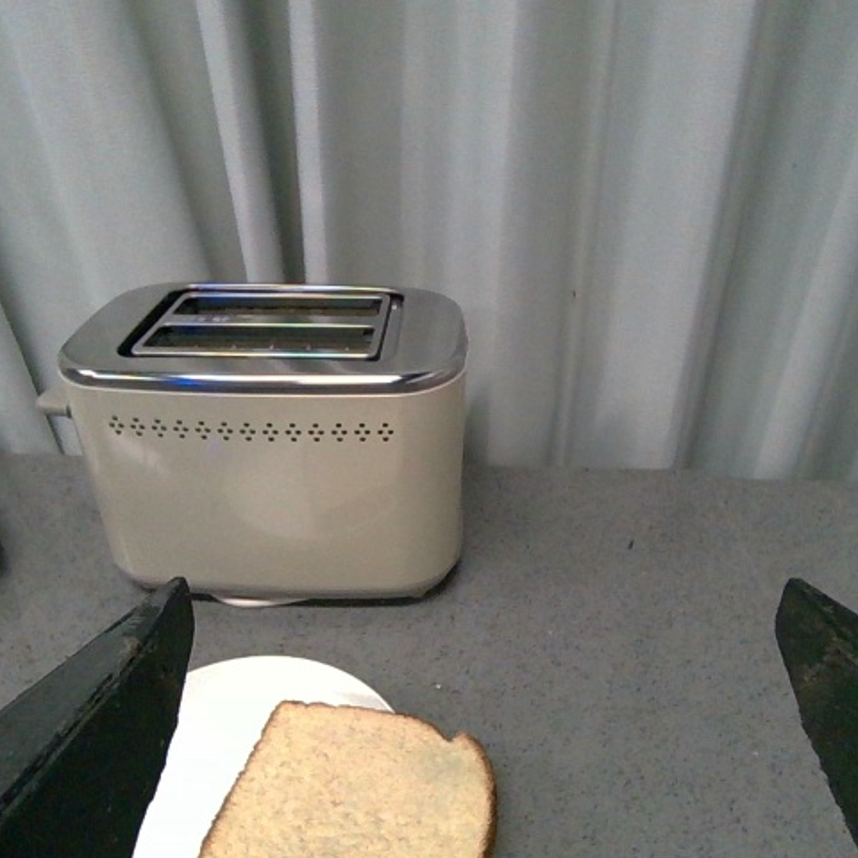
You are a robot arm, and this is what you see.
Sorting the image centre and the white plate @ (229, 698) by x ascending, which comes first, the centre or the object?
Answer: the object
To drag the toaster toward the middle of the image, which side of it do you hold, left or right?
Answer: right
